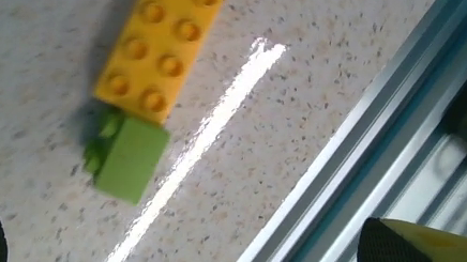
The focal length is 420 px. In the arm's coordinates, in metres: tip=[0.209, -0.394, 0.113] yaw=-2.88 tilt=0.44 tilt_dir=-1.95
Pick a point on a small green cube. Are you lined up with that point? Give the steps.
Small green cube: pixel (122, 158)
Going straight down, the gripper lands at: (133, 154)
Gap right in the image ≈ -0.003 m
Gap up in the image ≈ -0.001 m
Image right, in the arm's axes = (cos(yaw), sin(yaw)) = (cos(-2.88), sin(-2.88)) = (-0.966, -0.259)
Image up, in the arm's axes = (-sin(yaw), cos(yaw)) = (0.259, -0.966)
Move = gap right × image right + gap up × image up = -0.003 × (-0.966, -0.259) + (-0.001) × (0.259, -0.966) = (0.003, 0.002) m
Target = tip + move = (0.209, -0.394) + (0.003, 0.002) = (0.212, -0.392) m
Length of the move = √(0.003² + 0.002²) = 0.004 m
Lined up (within 0.02 m)? 0.004 < 0.02, so yes
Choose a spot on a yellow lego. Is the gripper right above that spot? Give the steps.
Yellow lego: pixel (152, 57)
Going straight down, the gripper lands at: (133, 154)
Gap right in the image ≈ 0.010 m
Gap up in the image ≈ 0.037 m
Image right, in the arm's axes = (cos(yaw), sin(yaw)) = (cos(-2.88), sin(-2.88)) = (-0.966, -0.259)
Image up, in the arm's axes = (-sin(yaw), cos(yaw)) = (0.259, -0.966)
Move = gap right × image right + gap up × image up = 0.010 × (-0.966, -0.259) + 0.037 × (0.259, -0.966) = (0.000, -0.038) m
Target = tip + move = (0.209, -0.394) + (0.000, -0.038) = (0.209, -0.432) m
Length of the move = √(0.000² + (-0.038)²) = 0.038 m
Lined up (within 0.02 m)? 0.038 ≥ 0.02, so no
